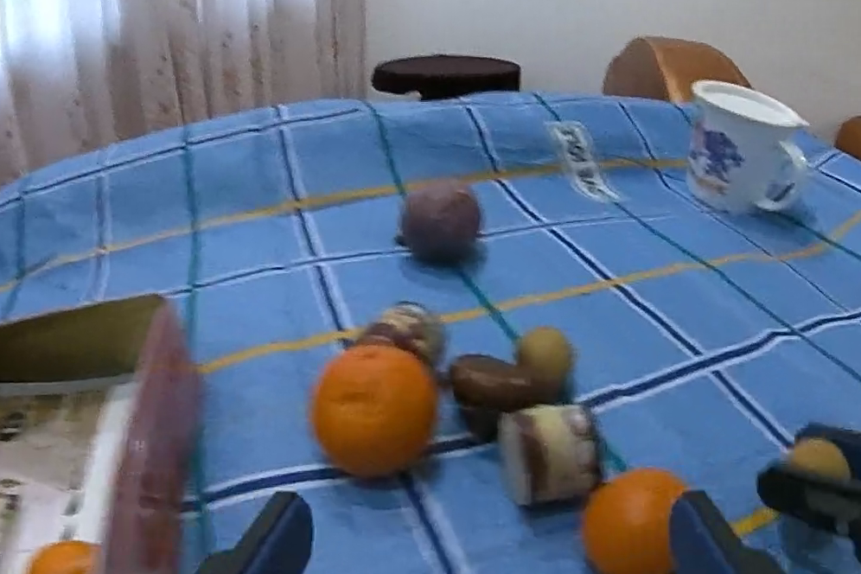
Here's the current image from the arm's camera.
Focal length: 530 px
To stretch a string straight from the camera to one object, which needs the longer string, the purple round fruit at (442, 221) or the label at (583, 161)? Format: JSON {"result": "the label"}
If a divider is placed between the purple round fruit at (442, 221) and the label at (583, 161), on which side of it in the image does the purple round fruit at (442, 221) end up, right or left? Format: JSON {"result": "left"}
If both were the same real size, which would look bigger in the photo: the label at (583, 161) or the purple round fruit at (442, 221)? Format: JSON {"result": "the purple round fruit"}
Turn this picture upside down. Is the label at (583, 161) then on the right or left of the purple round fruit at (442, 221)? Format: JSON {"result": "left"}
